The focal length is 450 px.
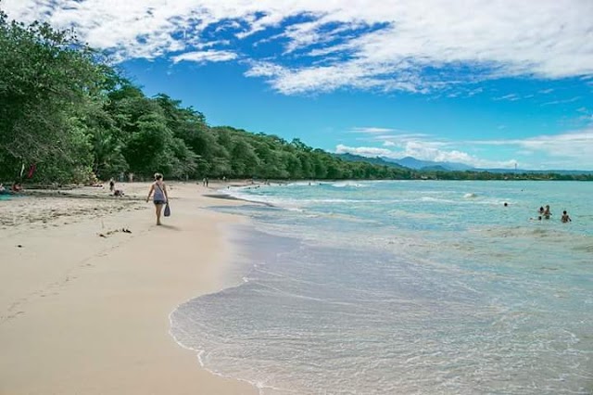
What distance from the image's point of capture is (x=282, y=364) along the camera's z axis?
4.44m

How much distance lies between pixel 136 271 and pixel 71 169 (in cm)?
2314

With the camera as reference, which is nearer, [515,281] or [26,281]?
[26,281]

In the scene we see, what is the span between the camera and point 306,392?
12.6 ft

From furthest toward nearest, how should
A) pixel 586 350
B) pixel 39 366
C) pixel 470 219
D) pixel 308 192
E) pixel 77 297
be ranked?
pixel 308 192 > pixel 470 219 > pixel 77 297 > pixel 586 350 > pixel 39 366

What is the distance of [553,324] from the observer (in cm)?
612

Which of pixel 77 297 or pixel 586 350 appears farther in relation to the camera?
pixel 77 297

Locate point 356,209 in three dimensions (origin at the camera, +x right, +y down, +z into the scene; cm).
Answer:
(399, 77, 3017)

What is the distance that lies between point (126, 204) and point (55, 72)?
21.1 ft

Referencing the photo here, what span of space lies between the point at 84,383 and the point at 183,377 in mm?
802

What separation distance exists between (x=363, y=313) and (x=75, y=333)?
11.9 ft

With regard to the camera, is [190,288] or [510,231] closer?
[190,288]

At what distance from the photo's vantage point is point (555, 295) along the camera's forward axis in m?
7.87

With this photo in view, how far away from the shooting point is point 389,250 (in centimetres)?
1246

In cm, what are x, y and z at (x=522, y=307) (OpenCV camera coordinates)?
(351, 171, 703)

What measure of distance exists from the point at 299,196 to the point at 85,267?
39.1 metres

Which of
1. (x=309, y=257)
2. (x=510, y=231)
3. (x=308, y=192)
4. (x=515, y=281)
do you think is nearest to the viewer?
(x=515, y=281)

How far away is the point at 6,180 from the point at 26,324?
26.9m

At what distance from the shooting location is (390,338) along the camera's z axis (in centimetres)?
534

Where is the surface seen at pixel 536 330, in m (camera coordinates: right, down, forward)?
(3.12, 1.73, 5.87)

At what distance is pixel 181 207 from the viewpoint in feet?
78.7

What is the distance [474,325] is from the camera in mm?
5977

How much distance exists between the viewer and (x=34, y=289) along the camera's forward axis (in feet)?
20.4
